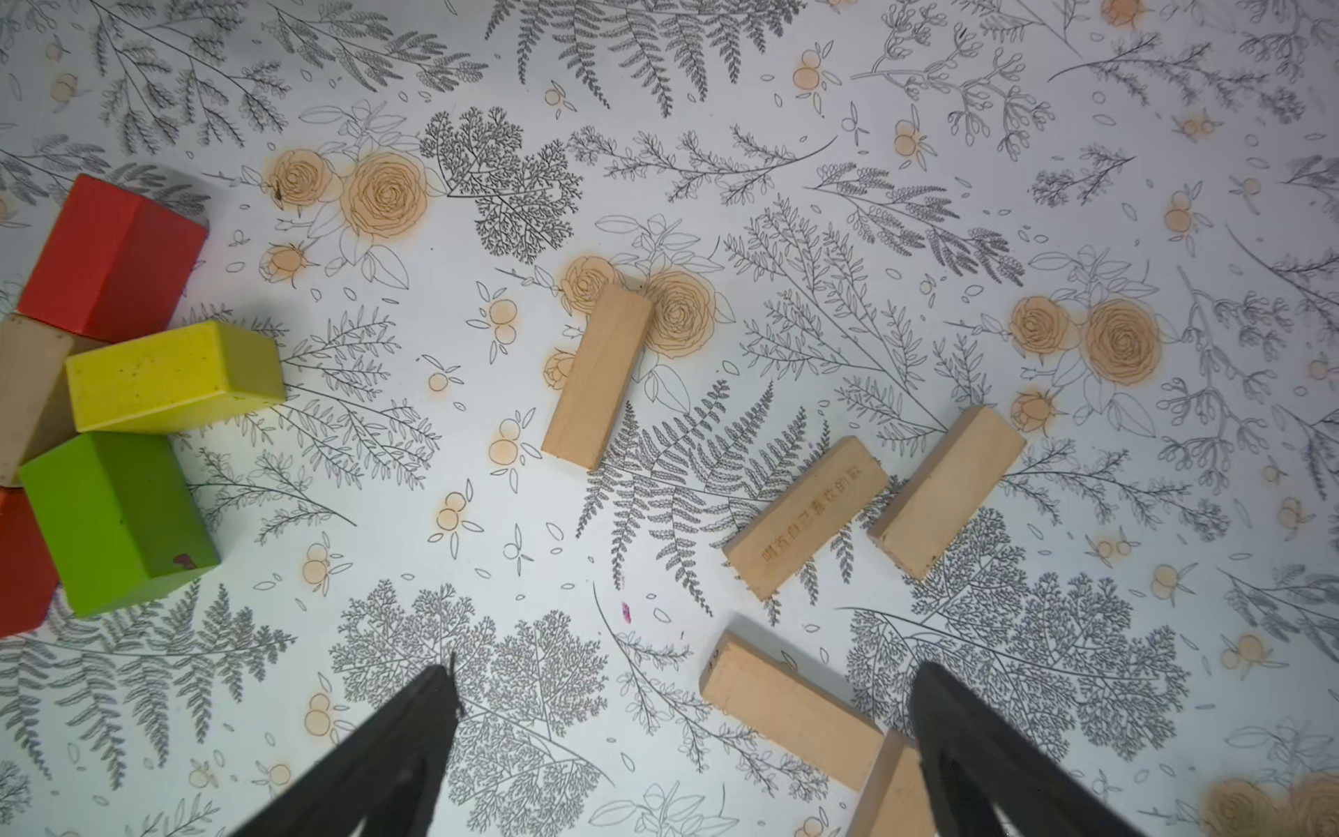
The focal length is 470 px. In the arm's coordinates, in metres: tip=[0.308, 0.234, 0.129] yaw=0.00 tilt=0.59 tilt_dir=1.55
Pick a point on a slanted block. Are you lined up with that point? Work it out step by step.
Slanted block: pixel (137, 259)
Going straight down, the gripper lands at: (674, 576)
Error right in the image ≈ -0.228 m
Error up in the image ≈ 0.125 m
Image right, in the arm's axes = (cos(yaw), sin(yaw)) = (cos(0.00), sin(0.00)) = (1.000, 0.000)
Image up, in the arm's axes = (-sin(yaw), cos(yaw)) = (0.000, 1.000)
Move = error right · image right + error up · image up = -0.228 · (1.000, 0.000) + 0.125 · (0.000, 1.000) = (-0.228, 0.125) m
Target = tip + move = (0.308, 0.234) + (-0.228, 0.125) = (0.080, 0.359) m
Length of the move = √((-0.228)² + 0.125²) = 0.260 m
Lined up (within 0.02 m)? 0.260 ≥ 0.02, so no
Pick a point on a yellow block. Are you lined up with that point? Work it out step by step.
Yellow block: pixel (178, 379)
Going straight down, the gripper lands at: (674, 576)
Error right in the image ≈ -0.198 m
Error up in the image ≈ 0.076 m
Image right, in the arm's axes = (cos(yaw), sin(yaw)) = (cos(0.00), sin(0.00)) = (1.000, 0.000)
Image up, in the arm's axes = (-sin(yaw), cos(yaw)) = (0.000, 1.000)
Move = error right · image right + error up · image up = -0.198 · (1.000, 0.000) + 0.076 · (0.000, 1.000) = (-0.198, 0.076) m
Target = tip + move = (0.308, 0.234) + (-0.198, 0.076) = (0.110, 0.310) m
Length of the move = √((-0.198)² + 0.076²) = 0.212 m
Lined up (within 0.02 m)? 0.212 ≥ 0.02, so no
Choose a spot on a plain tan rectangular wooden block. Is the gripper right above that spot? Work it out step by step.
Plain tan rectangular wooden block: pixel (621, 321)
Going straight down, the gripper lands at: (674, 576)
Error right in the image ≈ -0.024 m
Error up in the image ≈ 0.106 m
Image right, in the arm's axes = (cos(yaw), sin(yaw)) = (cos(0.00), sin(0.00)) = (1.000, 0.000)
Image up, in the arm's axes = (-sin(yaw), cos(yaw)) = (0.000, 1.000)
Move = error right · image right + error up · image up = -0.024 · (1.000, 0.000) + 0.106 · (0.000, 1.000) = (-0.024, 0.106) m
Target = tip + move = (0.308, 0.234) + (-0.024, 0.106) = (0.284, 0.340) m
Length of the move = √((-0.024)² + 0.106²) = 0.109 m
Lined up (within 0.02 m)? 0.109 ≥ 0.02, so no
